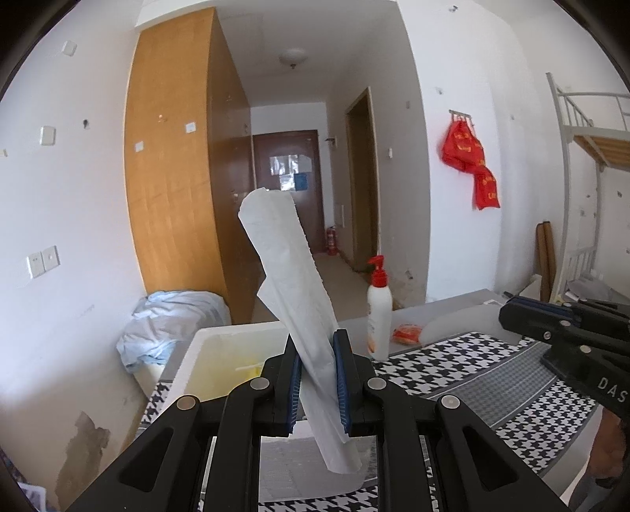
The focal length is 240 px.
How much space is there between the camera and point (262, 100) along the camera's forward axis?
2885 millimetres

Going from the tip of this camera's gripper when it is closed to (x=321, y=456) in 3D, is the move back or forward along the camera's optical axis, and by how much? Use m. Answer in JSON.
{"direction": "forward", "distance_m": 0.020}

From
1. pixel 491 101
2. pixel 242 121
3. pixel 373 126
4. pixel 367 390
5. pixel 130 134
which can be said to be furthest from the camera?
pixel 242 121

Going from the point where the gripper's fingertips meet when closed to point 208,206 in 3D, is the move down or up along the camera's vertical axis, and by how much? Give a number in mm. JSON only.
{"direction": "up", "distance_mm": 413}

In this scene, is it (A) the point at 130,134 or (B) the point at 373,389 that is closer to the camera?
(B) the point at 373,389

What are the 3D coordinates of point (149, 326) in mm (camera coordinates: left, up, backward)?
(888, -278, -1038)

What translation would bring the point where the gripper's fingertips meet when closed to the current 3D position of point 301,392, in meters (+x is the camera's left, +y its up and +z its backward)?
(0.007, -0.020, 0.028)

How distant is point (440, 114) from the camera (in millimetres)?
1124

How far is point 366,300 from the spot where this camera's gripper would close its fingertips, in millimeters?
2248

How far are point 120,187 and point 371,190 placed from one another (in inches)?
90.87

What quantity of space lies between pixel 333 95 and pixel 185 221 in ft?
9.487

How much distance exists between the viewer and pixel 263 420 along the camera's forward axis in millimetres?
65

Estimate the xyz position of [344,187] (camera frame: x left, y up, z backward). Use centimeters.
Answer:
(-36.5, 113.6, -303.9)

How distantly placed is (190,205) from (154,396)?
1142 millimetres

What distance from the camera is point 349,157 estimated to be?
2642mm

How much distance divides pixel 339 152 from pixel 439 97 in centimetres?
208.8

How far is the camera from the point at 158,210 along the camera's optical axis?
117.9 centimetres

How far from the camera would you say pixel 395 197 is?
1.755m

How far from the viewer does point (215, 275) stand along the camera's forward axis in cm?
137.1

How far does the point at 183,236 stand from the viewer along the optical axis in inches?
49.66

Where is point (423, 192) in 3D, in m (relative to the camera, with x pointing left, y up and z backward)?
(-0.670, 0.512, -1.355)

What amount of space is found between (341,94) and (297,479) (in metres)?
3.362

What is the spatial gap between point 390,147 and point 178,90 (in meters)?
1.561

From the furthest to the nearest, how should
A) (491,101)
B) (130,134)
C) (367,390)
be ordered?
(491,101) → (130,134) → (367,390)

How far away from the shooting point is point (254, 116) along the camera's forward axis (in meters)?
3.170

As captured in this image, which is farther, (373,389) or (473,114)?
(473,114)
